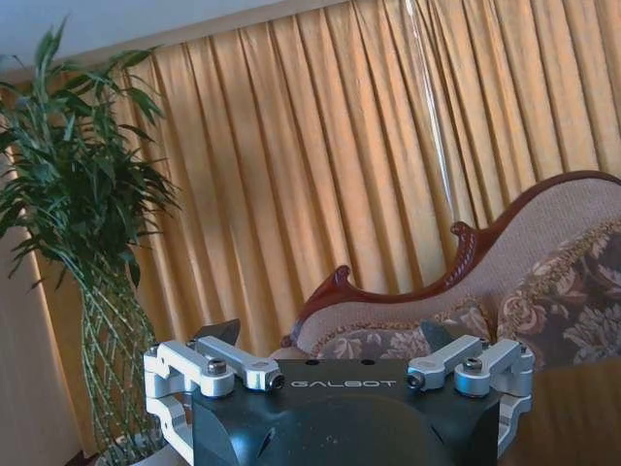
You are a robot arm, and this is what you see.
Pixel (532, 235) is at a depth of 1.64 m.
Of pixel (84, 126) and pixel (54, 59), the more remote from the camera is pixel (54, 59).
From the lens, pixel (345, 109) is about 2.24 m away.
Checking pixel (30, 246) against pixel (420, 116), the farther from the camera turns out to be pixel (420, 116).
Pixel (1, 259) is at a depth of 2.09 m.
